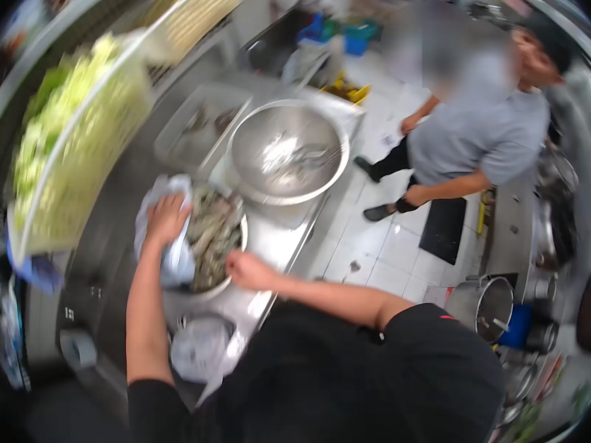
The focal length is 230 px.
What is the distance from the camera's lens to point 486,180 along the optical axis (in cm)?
51.6

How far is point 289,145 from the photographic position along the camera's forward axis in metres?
0.735

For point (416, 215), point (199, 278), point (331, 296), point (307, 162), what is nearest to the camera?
point (331, 296)

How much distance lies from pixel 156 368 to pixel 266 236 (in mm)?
511

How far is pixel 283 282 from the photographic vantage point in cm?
44.6

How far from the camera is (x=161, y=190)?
1.756 ft

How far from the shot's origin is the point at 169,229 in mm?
466

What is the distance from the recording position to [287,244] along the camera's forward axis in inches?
27.22

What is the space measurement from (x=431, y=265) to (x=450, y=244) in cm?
27.2

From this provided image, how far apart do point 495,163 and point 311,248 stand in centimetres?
116.1

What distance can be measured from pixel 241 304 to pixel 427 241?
148.4cm

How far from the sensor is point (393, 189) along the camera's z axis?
1.599m

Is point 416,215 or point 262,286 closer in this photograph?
point 262,286

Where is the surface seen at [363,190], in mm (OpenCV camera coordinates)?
(493, -222, 1598)

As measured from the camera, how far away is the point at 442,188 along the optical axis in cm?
71.5

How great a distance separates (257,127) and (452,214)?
1.696 metres

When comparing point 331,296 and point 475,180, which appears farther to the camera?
point 475,180

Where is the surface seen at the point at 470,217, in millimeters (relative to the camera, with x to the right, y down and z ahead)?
(1512, -23, 1535)

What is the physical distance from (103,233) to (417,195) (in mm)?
1251

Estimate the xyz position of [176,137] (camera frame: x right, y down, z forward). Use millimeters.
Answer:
(-456, -317, 737)

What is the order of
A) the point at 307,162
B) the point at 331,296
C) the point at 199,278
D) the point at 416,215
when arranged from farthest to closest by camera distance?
the point at 416,215 → the point at 307,162 → the point at 199,278 → the point at 331,296

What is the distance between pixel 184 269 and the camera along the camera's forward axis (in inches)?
19.42

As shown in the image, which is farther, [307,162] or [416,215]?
[416,215]
